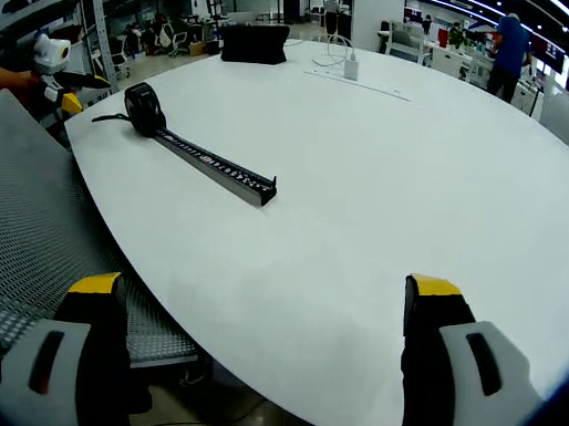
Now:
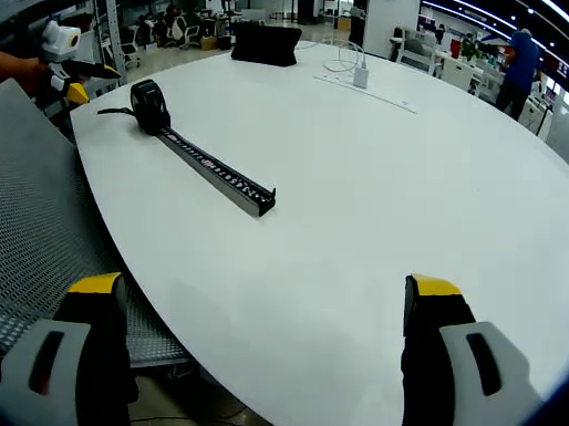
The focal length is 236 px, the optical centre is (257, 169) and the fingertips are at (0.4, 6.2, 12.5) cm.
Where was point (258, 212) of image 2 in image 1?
[260, 202]
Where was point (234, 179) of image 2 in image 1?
[234, 172]
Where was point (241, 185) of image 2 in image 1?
[242, 177]
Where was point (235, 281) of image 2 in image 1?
[241, 272]
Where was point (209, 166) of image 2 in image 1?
[208, 162]
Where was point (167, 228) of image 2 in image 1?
[169, 224]
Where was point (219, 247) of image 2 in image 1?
[223, 239]
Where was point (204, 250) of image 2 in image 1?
[208, 243]
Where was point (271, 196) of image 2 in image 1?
[272, 185]
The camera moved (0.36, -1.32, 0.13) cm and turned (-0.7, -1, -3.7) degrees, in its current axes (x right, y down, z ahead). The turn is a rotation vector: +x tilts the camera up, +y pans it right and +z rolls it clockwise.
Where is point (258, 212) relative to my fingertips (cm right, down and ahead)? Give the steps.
In image 1: (260, 202)
Lens distortion: small
With the camera's turn undone = (260, 202) rotated by (0.7, 1, 3.7) degrees = (262, 199)
Shift in y = 199 - 212 = -13 px
Pixels from centre = 199 - 169 = 30 px
Depth = (focal length · move down - pixels from centre · move ahead) / shift = (236 · (-1.32) - 30 · 0.13) / (-13) = (-311.52 - 3.9) / (-13) = -315.42 / (-13) = 24.3 cm
Right of the camera ≈ 0.1 cm
Down from the camera ≈ 4.6 cm
Offset = (right, down, depth) - fingertips = (0.1, 4.6, 24.3) - (0.4, 6.2, 12.5) = (-0.3, -1.6, 11.8) cm
Would the fingertips close on that exact spot? no
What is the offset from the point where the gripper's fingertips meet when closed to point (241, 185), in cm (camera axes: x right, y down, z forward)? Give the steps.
In image 1: (242, 177)
Lens distortion: small
With the camera's turn undone = (242, 177) rotated by (0.7, 1, 3.7) degrees = (246, 173)
Shift in y = 173 - 185 = -12 px
Pixels from centre = 173 - 169 = 4 px
Depth = (focal length · move down - pixels from centre · move ahead) / shift = (236 · (-1.32) - 4 · 0.13) / (-12) = (-311.52 - 0.52) / (-12) = -312.04 / (-12) = 26.0 cm
Right of the camera = (x - centre x) · depth / focal length = (241 - 257) · 26.0 / 236 = -1.8 cm
Down from the camera = (y - centre y) · depth / focal length = (185 - 169) · 26.0 / 236 = 1.8 cm
Offset = (right, down, depth) - fingertips = (-1.8, 1.8, 26.0) - (0.4, 6.2, 12.5) = (-2.2, -4.4, 13.5) cm
Would the fingertips close on that exact spot? no
